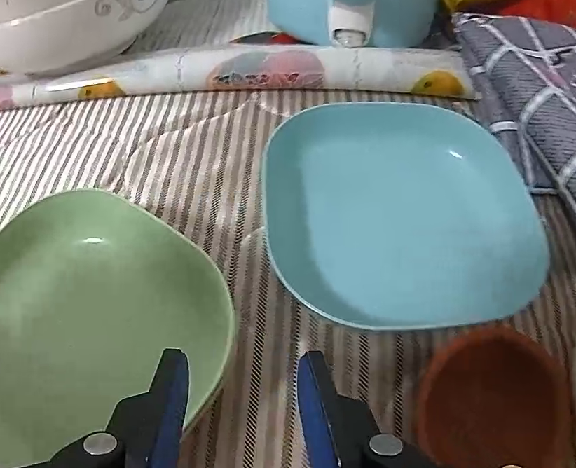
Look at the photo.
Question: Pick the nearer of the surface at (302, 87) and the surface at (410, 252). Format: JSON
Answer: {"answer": "surface at (410, 252)"}

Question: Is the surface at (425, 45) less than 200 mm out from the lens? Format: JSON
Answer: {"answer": false}

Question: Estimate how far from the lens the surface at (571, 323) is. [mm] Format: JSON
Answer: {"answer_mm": 195}

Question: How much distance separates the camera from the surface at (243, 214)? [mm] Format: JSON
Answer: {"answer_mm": 235}

